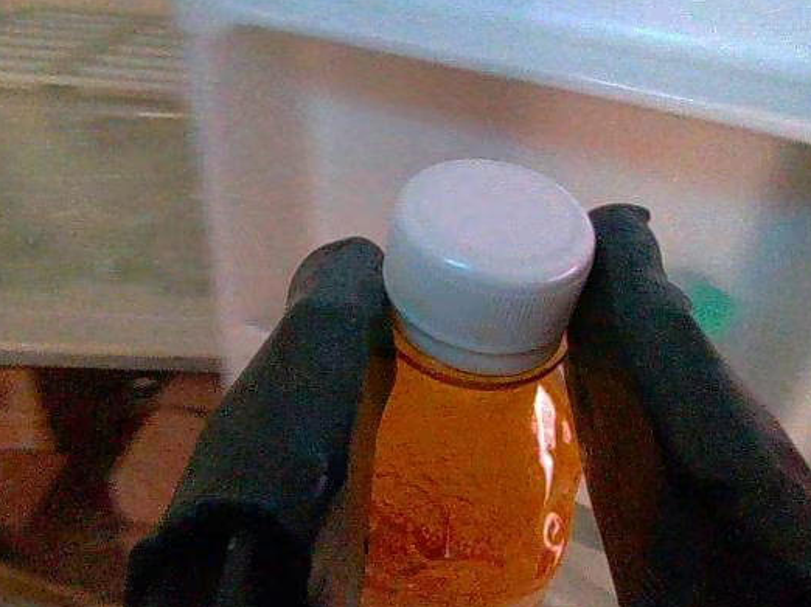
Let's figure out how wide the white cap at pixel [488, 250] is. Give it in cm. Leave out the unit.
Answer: 2.5
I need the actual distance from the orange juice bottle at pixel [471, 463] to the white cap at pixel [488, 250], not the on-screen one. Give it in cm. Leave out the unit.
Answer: 3.8
